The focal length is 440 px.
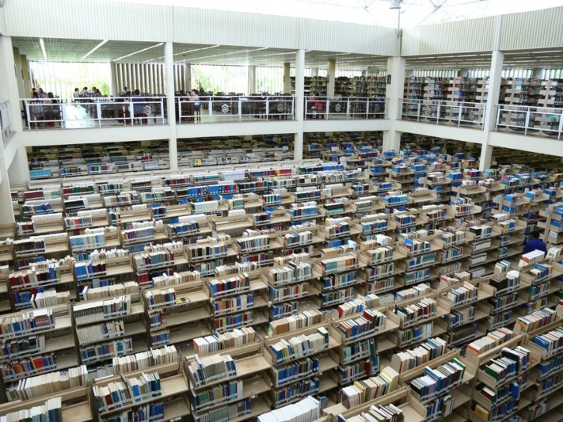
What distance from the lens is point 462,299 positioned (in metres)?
6.76

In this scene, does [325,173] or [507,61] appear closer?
[325,173]

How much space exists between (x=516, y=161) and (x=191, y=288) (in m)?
15.0

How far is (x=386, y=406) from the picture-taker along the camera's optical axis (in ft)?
14.8

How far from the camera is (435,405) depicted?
4883 mm

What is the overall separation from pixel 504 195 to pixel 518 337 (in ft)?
22.5

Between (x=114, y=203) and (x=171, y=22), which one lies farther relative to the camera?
(x=171, y=22)

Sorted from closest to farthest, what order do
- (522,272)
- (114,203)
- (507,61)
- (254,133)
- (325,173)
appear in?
(522,272) < (114,203) < (325,173) < (254,133) < (507,61)

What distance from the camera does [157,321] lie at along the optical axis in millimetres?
6316

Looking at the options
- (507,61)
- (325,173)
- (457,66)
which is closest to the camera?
(325,173)

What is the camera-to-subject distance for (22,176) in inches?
464

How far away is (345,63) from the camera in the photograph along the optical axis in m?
23.1

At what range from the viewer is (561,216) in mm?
10194

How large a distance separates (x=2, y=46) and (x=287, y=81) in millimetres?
11875

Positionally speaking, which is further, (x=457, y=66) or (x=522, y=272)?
(x=457, y=66)

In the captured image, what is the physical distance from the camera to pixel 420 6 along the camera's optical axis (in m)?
22.4

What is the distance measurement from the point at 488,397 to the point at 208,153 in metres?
11.7

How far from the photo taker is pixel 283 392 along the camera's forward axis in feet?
17.5

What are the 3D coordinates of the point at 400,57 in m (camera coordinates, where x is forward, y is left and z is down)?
(17.37, -4.69, -6.07)

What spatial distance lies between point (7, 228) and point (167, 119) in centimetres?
662

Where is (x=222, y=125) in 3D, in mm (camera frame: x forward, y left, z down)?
(14078, 1883, -2746)

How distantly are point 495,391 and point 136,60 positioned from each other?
22.4 metres

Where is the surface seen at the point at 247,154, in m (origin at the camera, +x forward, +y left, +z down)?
(14.99, 1.16, -1.92)
